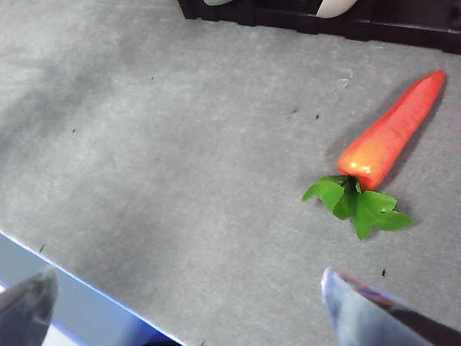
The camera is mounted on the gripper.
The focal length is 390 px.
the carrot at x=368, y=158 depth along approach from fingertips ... 19.9 cm
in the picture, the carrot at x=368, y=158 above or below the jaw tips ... above
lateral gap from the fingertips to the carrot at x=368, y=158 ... right 14.6 cm
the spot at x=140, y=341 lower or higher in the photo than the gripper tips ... lower
